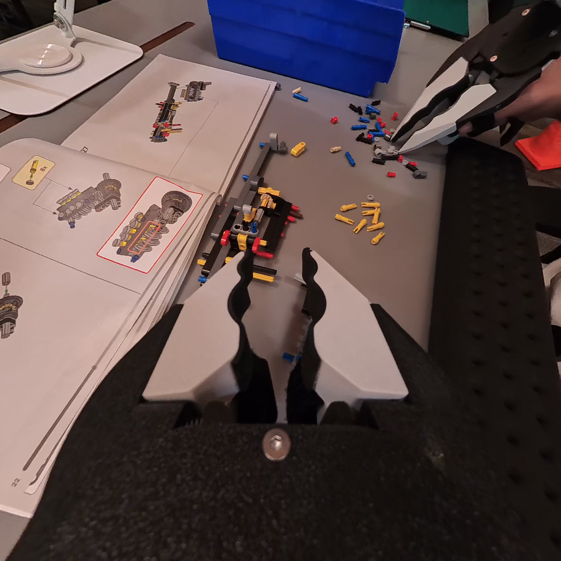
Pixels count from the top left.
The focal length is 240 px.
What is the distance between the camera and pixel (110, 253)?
20.6 centimeters.

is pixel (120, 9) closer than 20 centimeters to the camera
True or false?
False.

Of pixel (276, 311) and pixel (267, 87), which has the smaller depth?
Pixel (276, 311).

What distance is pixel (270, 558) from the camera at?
3.7 centimeters.

